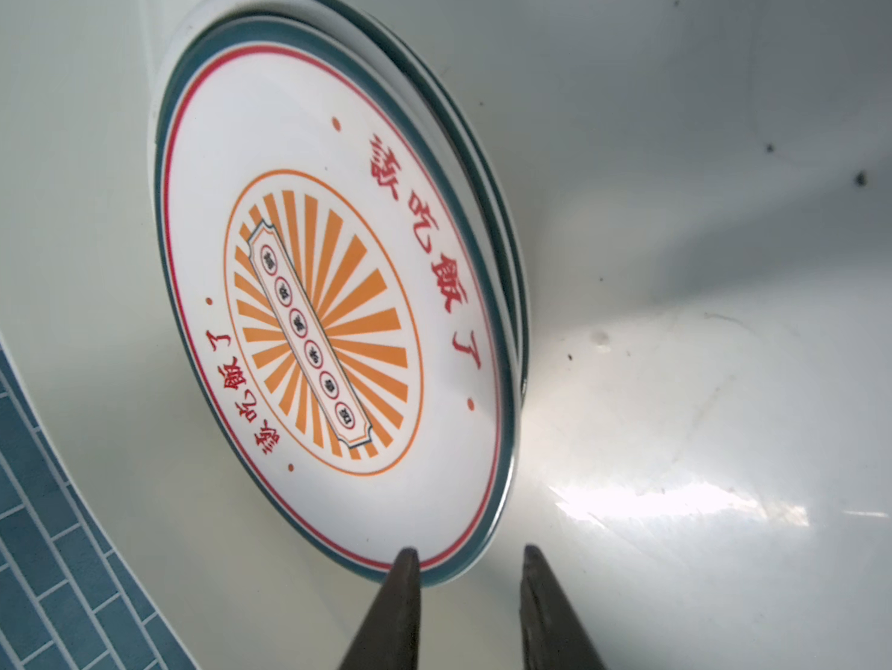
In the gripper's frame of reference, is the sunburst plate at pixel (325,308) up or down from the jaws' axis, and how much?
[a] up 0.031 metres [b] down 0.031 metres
a
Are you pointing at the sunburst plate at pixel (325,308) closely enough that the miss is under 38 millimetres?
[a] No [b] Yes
a
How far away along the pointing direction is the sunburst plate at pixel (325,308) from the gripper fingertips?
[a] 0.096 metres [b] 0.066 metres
b
